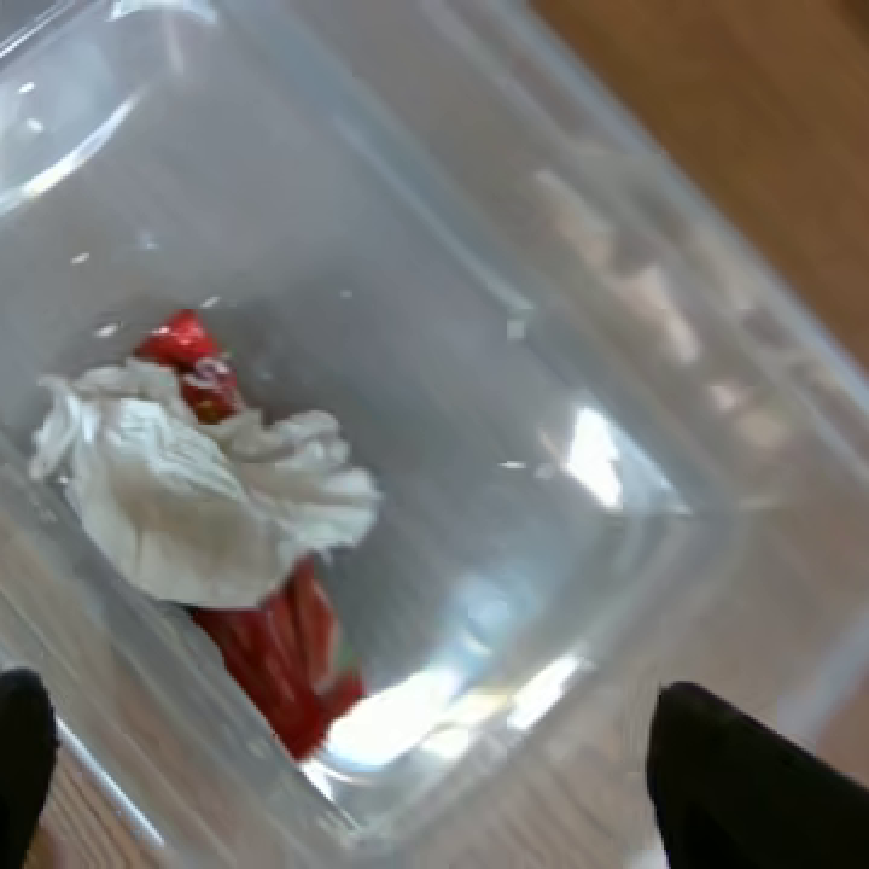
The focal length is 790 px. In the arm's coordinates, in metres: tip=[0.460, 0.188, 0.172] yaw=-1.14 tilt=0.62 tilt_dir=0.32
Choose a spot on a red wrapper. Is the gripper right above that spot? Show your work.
Red wrapper: pixel (281, 665)
Spot straight below the gripper: (313, 622)
Error right in the picture: about -0.009 m
Error up in the picture: about -0.013 m
Picture right, in the arm's axes = (cos(yaw), sin(yaw)) = (cos(-1.14), sin(-1.14)) = (0.418, -0.909)
Picture up, in the arm's axes = (-sin(yaw), cos(yaw)) = (0.909, 0.418)
Move = error right * picture right + error up * picture up = -0.009 * (0.418, -0.909) + (-0.013) * (0.909, 0.418) = (-0.016, 0.003) m
Goal = tip + move = (0.460, 0.188) + (-0.016, 0.003) = (0.444, 0.191) m
Distance to move = sqrt((-0.016)^2 + 0.003^2) = 0.016 m
Lined up (within 0.02 m)? 0.016 < 0.02, so yes
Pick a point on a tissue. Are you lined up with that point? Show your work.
Tissue: pixel (194, 493)
Spot straight below the gripper: (313, 622)
Error right in the picture: about -0.034 m
Error up in the picture: about 0.036 m
Picture right, in the arm's axes = (cos(yaw), sin(yaw)) = (cos(-1.14), sin(-1.14)) = (0.418, -0.909)
Picture up, in the arm's axes = (-sin(yaw), cos(yaw)) = (0.909, 0.418)
Move = error right * picture right + error up * picture up = -0.034 * (0.418, -0.909) + 0.036 * (0.909, 0.418) = (0.019, 0.046) m
Goal = tip + move = (0.460, 0.188) + (0.019, 0.046) = (0.479, 0.234) m
Distance to move = sqrt(0.019^2 + 0.046^2) = 0.050 m
Lined up (within 0.02 m)? 0.050 >= 0.02, so no
